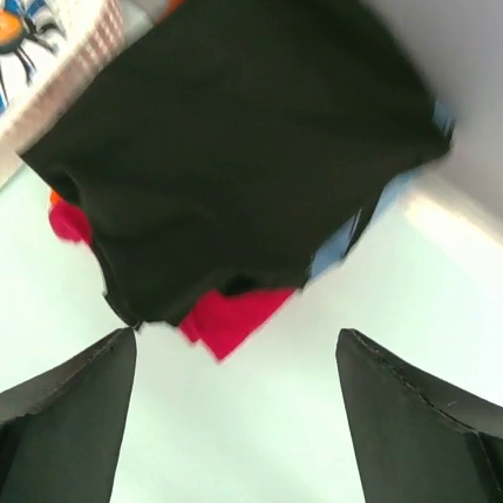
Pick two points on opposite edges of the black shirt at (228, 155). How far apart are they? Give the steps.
True span ~ 22.4 cm
Opposite edges: (98, 261), (386, 29)
Span in pixels = sqrt((386 - 98)**2 + (261 - 29)**2) = 370 px
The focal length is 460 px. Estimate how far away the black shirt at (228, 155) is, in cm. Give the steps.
Distance = focal length * true span / span in pixels = 460 * 22.4 / 370 = 27.8 cm
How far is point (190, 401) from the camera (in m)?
0.419
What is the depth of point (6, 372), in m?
0.456
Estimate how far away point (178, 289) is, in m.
0.258
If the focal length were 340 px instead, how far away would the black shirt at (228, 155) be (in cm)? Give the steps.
Distance = focal length * true span / span in pixels = 340 * 22.4 / 370 = 20.6 cm
